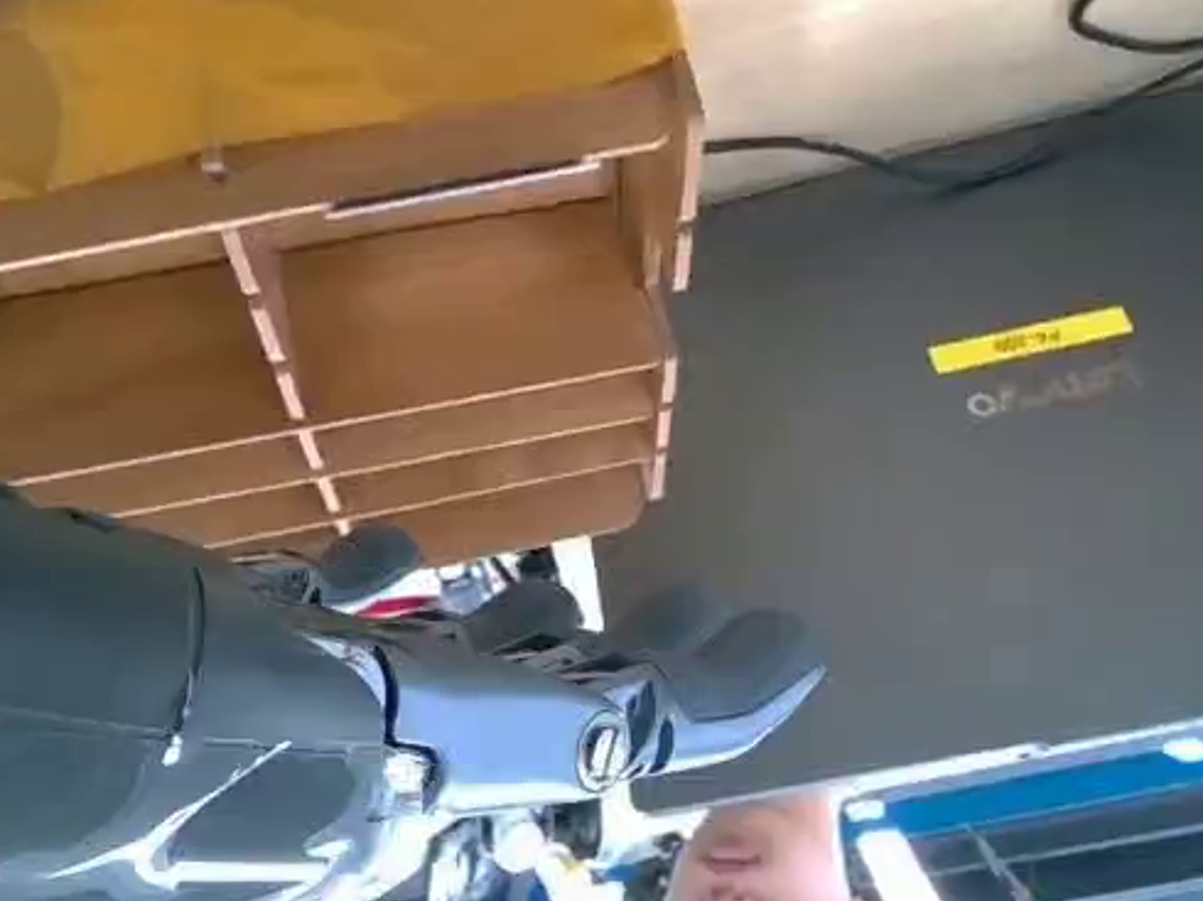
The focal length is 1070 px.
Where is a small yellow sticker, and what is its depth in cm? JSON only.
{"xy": [1098, 325], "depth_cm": 42.0}
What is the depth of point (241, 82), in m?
0.240
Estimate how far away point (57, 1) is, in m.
0.244
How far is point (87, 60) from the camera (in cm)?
24.1
